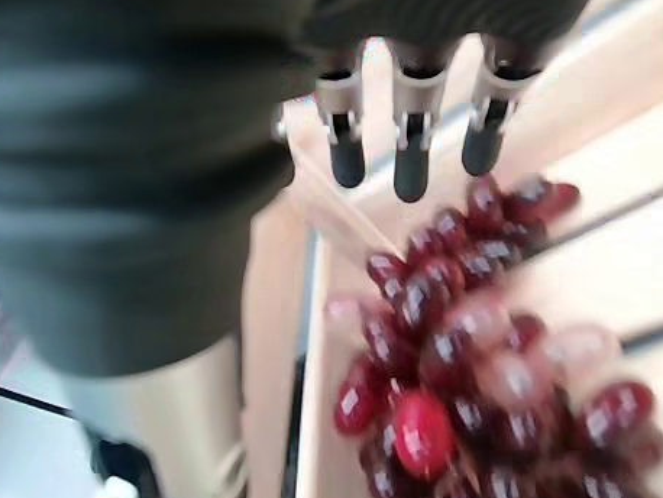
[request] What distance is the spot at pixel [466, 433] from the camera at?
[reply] 17.7 centimeters
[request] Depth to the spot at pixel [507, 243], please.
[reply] 25.0 centimeters
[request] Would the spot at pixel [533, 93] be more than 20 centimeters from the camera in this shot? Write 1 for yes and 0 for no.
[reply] 1
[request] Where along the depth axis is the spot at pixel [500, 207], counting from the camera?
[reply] 25.5 centimeters
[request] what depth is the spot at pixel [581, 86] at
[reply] 25.6 centimeters
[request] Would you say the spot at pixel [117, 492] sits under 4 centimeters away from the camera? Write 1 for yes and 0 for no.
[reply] 0
